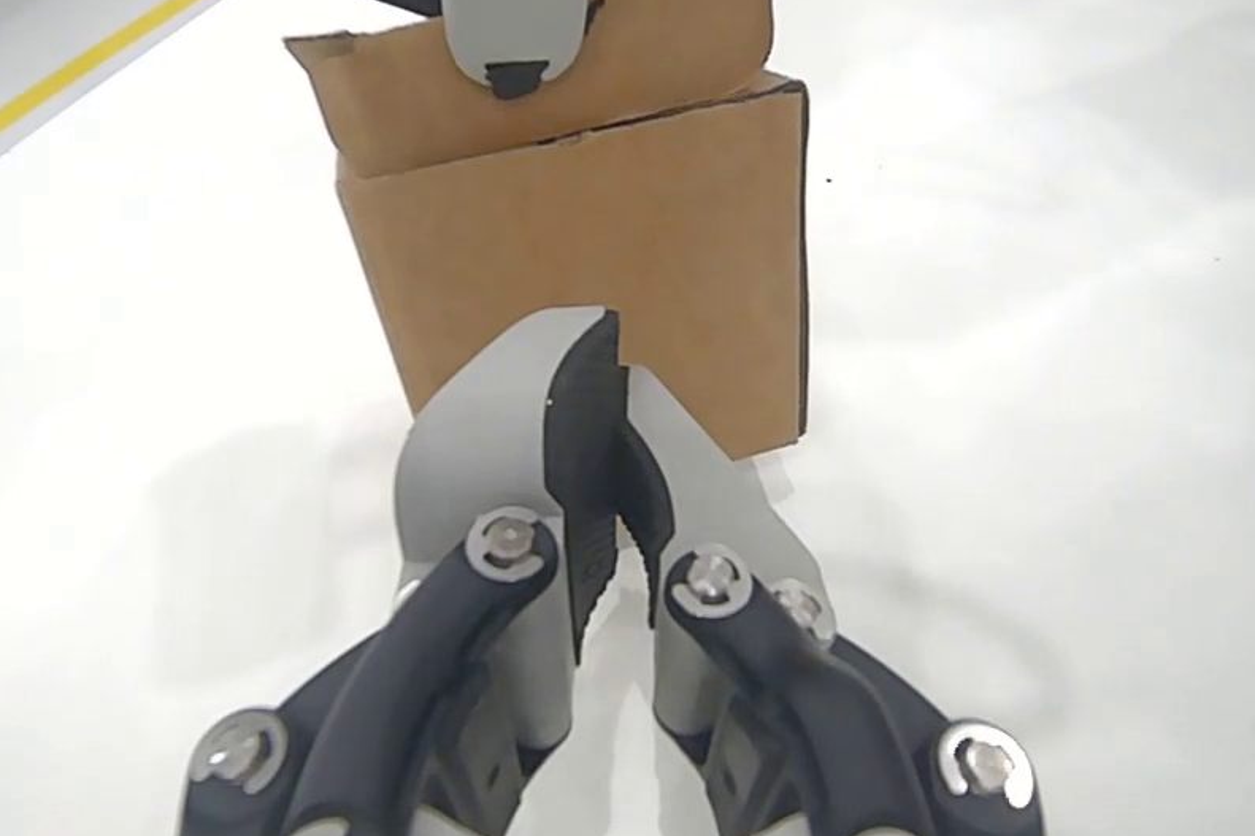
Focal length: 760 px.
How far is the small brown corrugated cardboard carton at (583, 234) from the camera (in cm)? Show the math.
True size ≈ 8.6 cm
Opposite edges: (369, 279), (801, 190)
Apparent size = √((801 - 369)² + (279 - 190)²) = 441 px
Depth = focal length · true size / apparent size = 760 · 8.6 / 441 = 14.8 cm
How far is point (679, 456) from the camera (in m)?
0.11
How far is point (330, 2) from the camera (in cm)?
39.5
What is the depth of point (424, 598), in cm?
8.2
